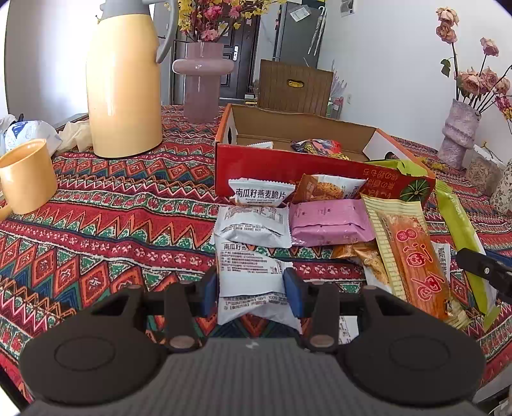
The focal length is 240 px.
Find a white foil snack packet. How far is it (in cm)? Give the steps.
Pixel: (249, 191)
Opposite edges: (233, 191), (290, 194)
Span in pixels = sqrt((290 - 233)^2 + (194 - 191)^2) = 57 px
Real span: about 5.6 cm
Distance = focal length * real span / span in pixels = 240 * 5.6 / 57 = 23.6 cm
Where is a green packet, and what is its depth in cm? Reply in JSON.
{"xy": [456, 221], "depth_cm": 16.1}
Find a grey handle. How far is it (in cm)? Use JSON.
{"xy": [164, 48], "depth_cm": 28.7}
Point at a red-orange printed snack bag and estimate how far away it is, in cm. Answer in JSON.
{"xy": [425, 285], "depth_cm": 16.9}
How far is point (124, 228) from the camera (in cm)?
22.6
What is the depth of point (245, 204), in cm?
24.9
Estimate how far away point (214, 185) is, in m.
0.31
